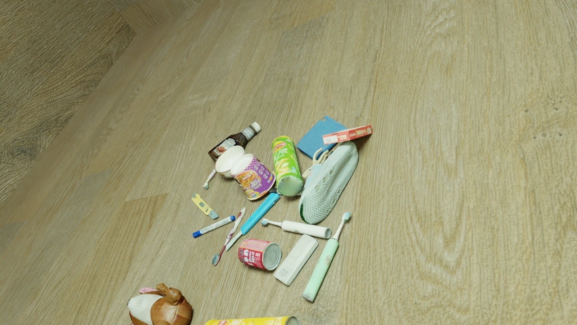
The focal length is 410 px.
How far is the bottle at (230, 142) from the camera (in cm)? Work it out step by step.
Opposite edges: (210, 156), (261, 128)
Physical size parallel to the image plane ~ 19.9 cm
Size in pixels = sqrt((261 - 210)**2 + (156 - 128)**2) = 58 px
Depth = focal length * physical size / size in pixels = 410 * 19.9 / 58 = 140.7 cm
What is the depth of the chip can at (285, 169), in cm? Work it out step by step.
Opposite edges: (284, 135), (290, 196)
Physical size parallel to the image plane ~ 17.1 cm
Size in pixels = sqrt((290 - 284)**2 + (196 - 135)**2) = 61 px
Depth = focal length * physical size / size in pixels = 410 * 17.1 / 61 = 114.9 cm
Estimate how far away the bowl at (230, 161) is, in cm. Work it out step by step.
Opposite edges: (238, 145), (223, 175)
Physical size parallel to the image plane ~ 11.0 cm
Size in pixels = sqrt((238 - 223)**2 + (175 - 145)**2) = 34 px
Depth = focal length * physical size / size in pixels = 410 * 11.0 / 34 = 132.6 cm
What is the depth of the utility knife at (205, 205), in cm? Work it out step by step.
Opposite edges: (192, 194), (215, 219)
Physical size parallel to the image plane ~ 10.6 cm
Size in pixels = sqrt((215 - 192)**2 + (219 - 194)**2) = 34 px
Depth = focal length * physical size / size in pixels = 410 * 10.6 / 34 = 127.8 cm
